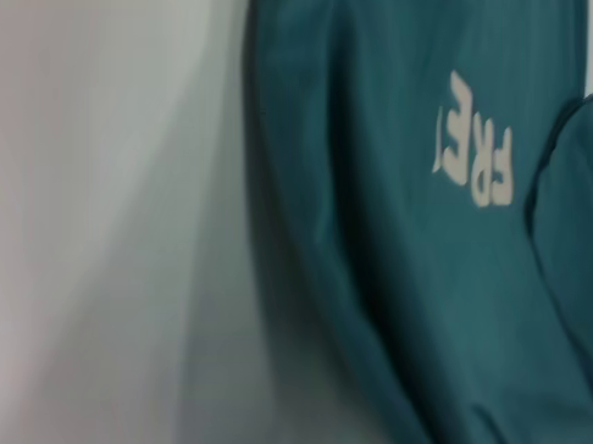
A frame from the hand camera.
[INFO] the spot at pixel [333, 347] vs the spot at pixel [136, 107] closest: the spot at pixel [136, 107]
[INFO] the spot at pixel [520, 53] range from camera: 45.0 centimetres
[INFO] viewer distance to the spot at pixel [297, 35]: 22.9 centimetres
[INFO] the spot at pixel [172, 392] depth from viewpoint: 19.8 centimetres
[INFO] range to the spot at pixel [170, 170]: 19.8 centimetres
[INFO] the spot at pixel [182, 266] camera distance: 20.1 centimetres
